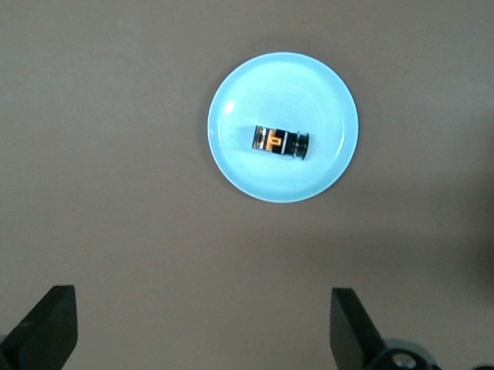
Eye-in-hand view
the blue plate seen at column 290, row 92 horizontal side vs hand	right
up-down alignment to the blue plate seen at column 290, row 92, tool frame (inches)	up: 4
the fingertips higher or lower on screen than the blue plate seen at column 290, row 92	lower
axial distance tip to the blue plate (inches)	15
